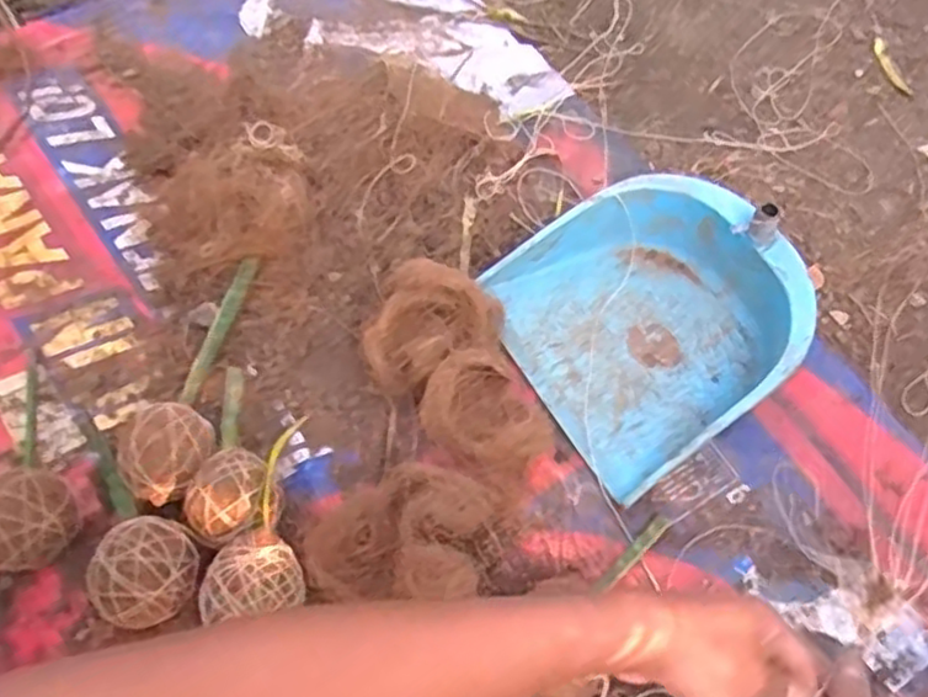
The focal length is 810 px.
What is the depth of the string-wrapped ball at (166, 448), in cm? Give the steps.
Edge pixels: (191, 406), (131, 490)
Physical span ≈ 8.1 cm
Span in pixels = √((191 − 131)² + (490 − 406)²) = 103 px
Distance from the camera = focal length × physical span ÷ span in pixels = 810 × 8.1 ÷ 103 = 63.7 cm
